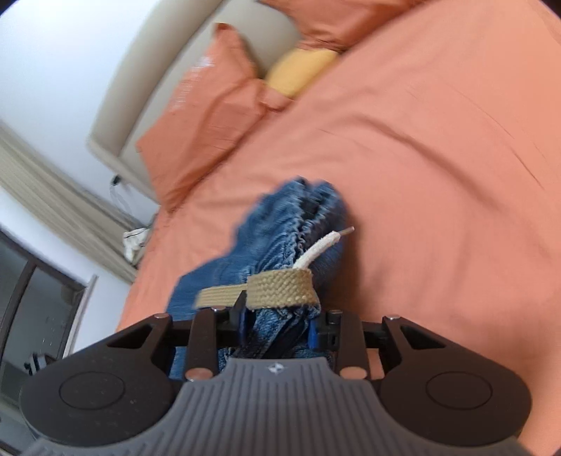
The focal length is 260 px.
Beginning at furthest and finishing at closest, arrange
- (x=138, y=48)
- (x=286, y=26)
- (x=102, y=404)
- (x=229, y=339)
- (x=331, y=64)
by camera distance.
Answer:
(x=138, y=48) → (x=286, y=26) → (x=331, y=64) → (x=229, y=339) → (x=102, y=404)

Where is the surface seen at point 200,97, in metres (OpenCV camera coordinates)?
(-0.245, -0.438, 0.702)

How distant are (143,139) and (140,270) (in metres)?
0.58

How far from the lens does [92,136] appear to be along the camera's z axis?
114.9cm

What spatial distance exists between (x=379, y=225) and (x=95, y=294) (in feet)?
6.45

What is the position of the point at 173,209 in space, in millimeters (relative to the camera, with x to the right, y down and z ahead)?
(-432, -122, 1002)

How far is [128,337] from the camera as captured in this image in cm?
7.2

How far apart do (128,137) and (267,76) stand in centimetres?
87.0

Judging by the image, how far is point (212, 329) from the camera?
8.0 cm

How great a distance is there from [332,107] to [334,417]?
1.513 ft

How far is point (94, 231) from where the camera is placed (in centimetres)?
151.9

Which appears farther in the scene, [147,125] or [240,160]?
[147,125]

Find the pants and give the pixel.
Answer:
(280,238)

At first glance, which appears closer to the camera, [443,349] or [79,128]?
[443,349]

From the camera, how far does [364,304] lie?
0.621 ft

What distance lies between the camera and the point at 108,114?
3.386 ft

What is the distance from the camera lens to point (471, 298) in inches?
5.04

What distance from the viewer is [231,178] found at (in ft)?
2.06

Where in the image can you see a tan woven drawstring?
(280, 289)
